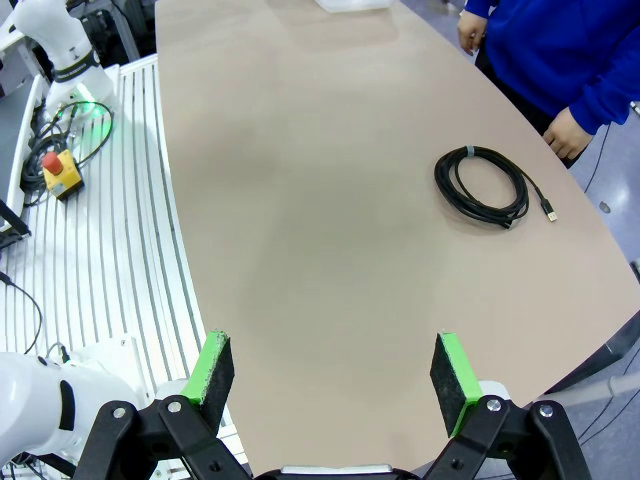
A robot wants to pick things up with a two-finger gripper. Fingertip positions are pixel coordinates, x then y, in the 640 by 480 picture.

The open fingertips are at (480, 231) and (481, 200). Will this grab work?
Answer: Yes

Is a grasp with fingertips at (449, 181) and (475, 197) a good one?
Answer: No

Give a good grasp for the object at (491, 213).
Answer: [[434, 155], [459, 171]]

